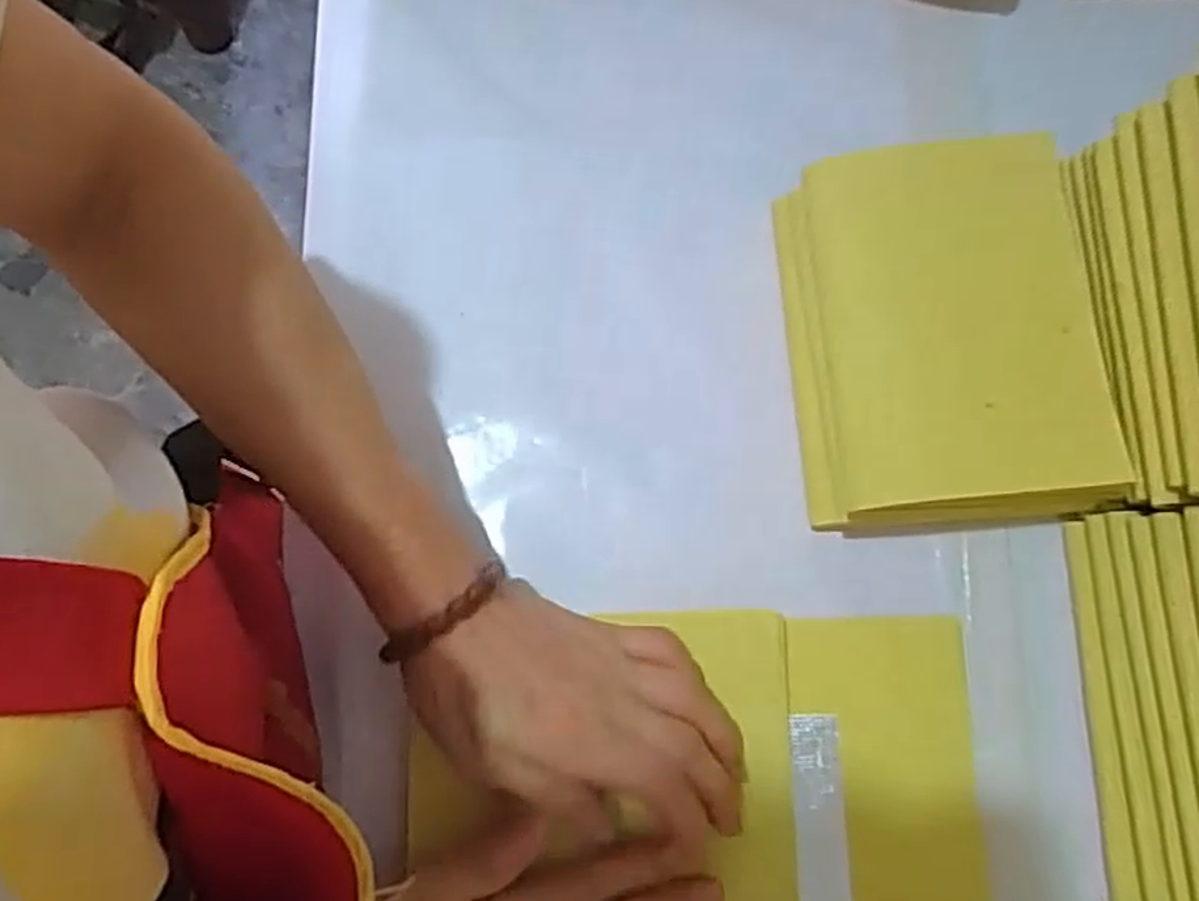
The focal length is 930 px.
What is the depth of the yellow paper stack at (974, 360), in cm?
40.4
